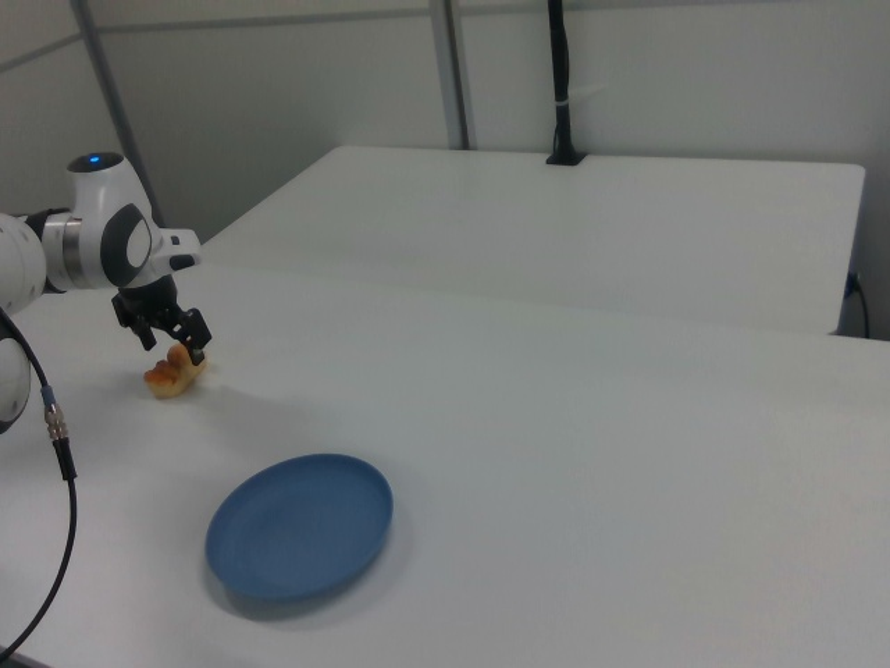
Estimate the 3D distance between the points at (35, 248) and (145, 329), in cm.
48.7
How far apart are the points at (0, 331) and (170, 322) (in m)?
0.55
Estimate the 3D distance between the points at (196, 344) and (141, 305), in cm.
9.8
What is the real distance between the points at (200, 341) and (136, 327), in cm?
11.6
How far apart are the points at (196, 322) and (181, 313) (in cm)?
2.4
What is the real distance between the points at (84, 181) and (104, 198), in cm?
3.4
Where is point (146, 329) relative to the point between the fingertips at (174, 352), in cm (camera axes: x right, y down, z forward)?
-4.1, -3.7, -0.7
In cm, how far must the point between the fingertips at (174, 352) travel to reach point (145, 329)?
5.7
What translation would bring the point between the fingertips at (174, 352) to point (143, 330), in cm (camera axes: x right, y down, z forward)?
-4.4, -3.5, -1.1
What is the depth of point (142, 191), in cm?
111.4
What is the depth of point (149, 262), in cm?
115.1
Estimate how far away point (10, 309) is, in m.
0.81
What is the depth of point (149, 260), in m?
1.15
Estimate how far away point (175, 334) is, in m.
1.24
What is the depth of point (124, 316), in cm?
127.9
